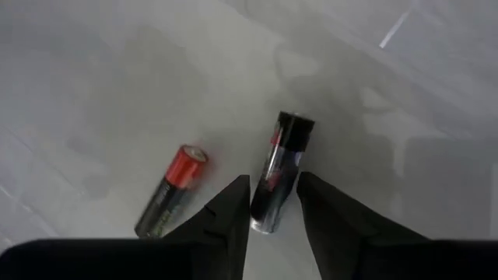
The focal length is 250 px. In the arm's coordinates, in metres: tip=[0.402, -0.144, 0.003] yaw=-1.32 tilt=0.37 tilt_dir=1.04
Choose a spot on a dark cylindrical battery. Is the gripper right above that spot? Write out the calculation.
Dark cylindrical battery: at (280, 166)
Spot straight below the gripper: (274, 186)
Gap right in the image ≈ 0.005 m
Gap up in the image ≈ 0.011 m
Image right, in the arm's axes = (cos(yaw), sin(yaw)) = (cos(-1.32), sin(-1.32)) = (0.248, -0.969)
Image up, in the arm's axes = (-sin(yaw), cos(yaw)) = (0.969, 0.248)
Move = gap right × image right + gap up × image up = 0.005 × (0.248, -0.969) + 0.011 × (0.969, 0.248) = (0.012, -0.002) m
Target = tip + move = (0.402, -0.144) + (0.012, -0.002) = (0.414, -0.146) m
Distance to move = √(0.012² + (-0.002)²) = 0.012 m
Lined up (within 0.02 m)? 0.012 < 0.02, so yes
